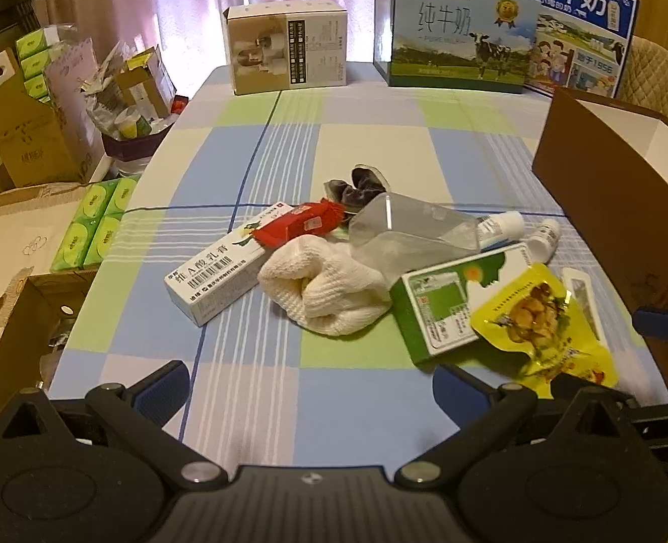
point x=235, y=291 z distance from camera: 0.273 m
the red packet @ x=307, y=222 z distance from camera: 0.267 m
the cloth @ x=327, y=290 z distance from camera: 0.234 m
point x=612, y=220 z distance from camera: 0.285 m
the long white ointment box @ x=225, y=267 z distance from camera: 0.266 m
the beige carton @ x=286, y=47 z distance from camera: 0.488 m
